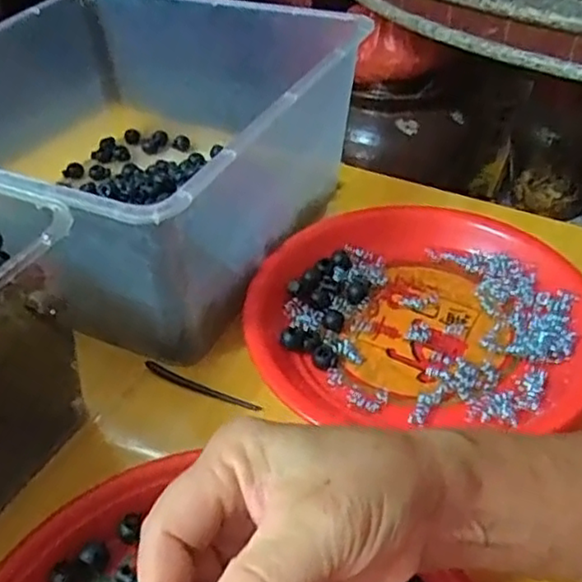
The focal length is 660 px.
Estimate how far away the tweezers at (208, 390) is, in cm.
41.5
